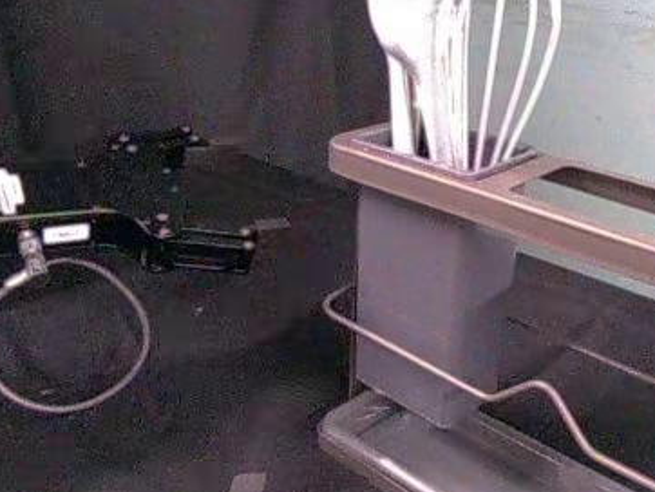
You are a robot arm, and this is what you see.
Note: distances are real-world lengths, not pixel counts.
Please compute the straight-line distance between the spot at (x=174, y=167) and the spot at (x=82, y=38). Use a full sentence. Going straight from the spot at (x=174, y=167) to the spot at (x=82, y=38) covers 43.0 cm.
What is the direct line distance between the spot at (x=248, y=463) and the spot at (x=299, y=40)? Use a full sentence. The segment joining the spot at (x=248, y=463) and the spot at (x=299, y=40) has a length of 63.0 cm.
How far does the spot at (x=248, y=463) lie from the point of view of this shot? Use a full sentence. In camera coordinates, the spot at (x=248, y=463) has a depth of 35.4 cm.
